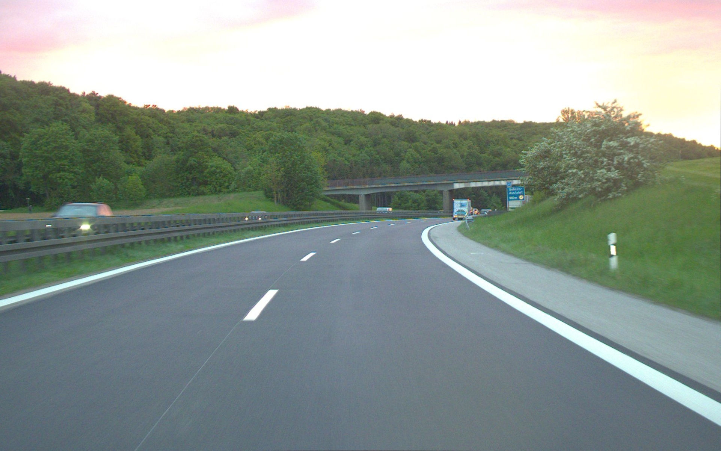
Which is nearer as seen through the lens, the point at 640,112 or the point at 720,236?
the point at 720,236

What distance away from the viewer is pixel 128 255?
32875mm

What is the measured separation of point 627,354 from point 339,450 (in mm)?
5872

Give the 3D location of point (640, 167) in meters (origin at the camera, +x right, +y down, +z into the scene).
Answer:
(12.46, -2.35, 56.72)

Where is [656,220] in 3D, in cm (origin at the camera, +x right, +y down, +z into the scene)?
(913, 0, 3936)

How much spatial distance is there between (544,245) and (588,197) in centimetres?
2498

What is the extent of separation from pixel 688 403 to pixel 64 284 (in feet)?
50.1

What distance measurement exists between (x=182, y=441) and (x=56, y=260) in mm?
21207

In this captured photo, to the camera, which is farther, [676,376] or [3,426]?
[676,376]

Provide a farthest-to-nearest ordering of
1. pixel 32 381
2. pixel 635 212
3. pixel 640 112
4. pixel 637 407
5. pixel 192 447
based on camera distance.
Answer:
pixel 640 112 → pixel 635 212 → pixel 32 381 → pixel 637 407 → pixel 192 447

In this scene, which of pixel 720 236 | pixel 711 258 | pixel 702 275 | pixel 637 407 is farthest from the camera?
pixel 720 236

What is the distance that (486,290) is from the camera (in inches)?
889

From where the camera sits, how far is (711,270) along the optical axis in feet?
74.0

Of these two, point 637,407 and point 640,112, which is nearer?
point 637,407

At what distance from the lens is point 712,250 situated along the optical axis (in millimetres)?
26909

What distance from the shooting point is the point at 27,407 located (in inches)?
373

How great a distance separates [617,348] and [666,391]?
305 centimetres

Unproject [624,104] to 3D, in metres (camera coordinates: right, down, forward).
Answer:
(11.62, -5.05, 56.10)

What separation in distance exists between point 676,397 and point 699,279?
10.0 metres

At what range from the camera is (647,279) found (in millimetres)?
22290

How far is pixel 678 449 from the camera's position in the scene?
8.00 meters

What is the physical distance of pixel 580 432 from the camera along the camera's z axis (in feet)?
28.2

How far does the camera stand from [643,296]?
20.6m
